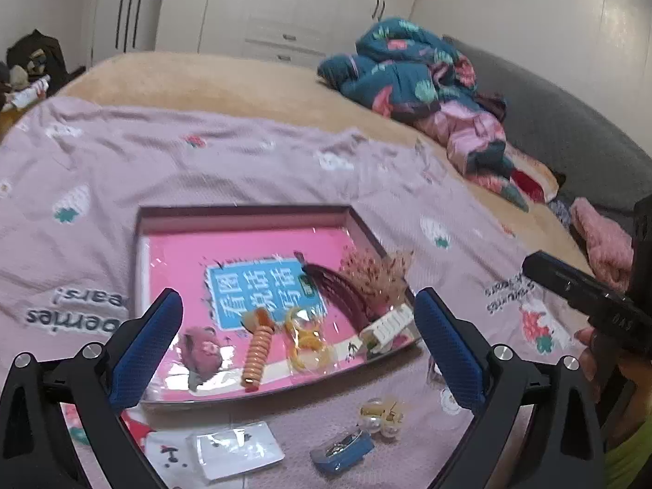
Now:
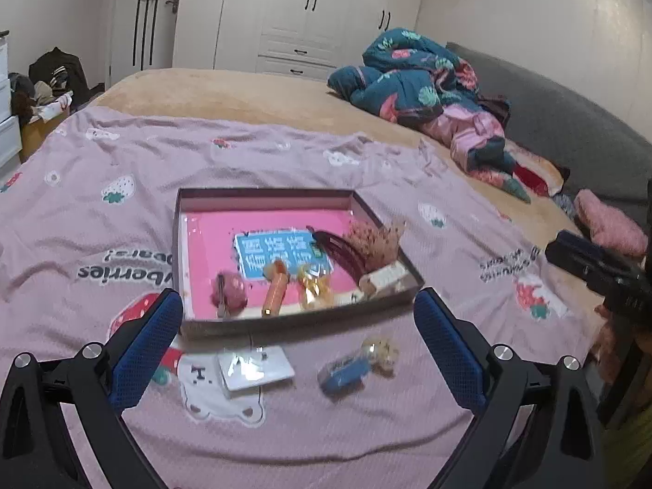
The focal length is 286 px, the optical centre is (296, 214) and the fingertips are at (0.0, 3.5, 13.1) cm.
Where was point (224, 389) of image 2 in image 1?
[202, 475]
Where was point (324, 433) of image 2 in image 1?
out of view
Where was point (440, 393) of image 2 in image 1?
[445, 454]
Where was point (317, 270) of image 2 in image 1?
[308, 315]
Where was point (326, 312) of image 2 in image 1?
[320, 375]
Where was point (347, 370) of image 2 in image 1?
[347, 453]
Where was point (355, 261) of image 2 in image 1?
[353, 302]
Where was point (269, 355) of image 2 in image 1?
[252, 434]
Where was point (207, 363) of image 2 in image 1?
[180, 443]
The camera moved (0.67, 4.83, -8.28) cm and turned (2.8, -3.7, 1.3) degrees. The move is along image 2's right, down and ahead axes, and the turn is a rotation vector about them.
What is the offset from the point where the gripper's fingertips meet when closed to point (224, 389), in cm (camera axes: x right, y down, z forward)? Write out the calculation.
Same point in image 1: (202, 475)
Lens distortion: too large to triangulate
Estimated depth ≈ 21.8 cm
Right of the camera ≈ -6.5 cm
Down from the camera ≈ 15.8 cm
From the fingertips = (right, down, depth) - fingertips = (-6.5, 15.8, 21.8) - (0.0, 3.5, 13.1) = (-6.5, 12.3, 8.7) cm
Between the fingers? no
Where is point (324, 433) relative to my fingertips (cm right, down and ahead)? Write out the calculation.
Same point in image 1: out of view, so can't triangulate
Estimated depth ≈ 20.0 cm
Right of the camera ≈ 2.5 cm
Down from the camera ≈ 19.6 cm
From the fingertips = (right, down, depth) - fingertips = (2.5, 19.6, 20.0) - (0.0, 3.5, 13.1) = (2.5, 16.1, 6.9) cm
Between the fingers? no
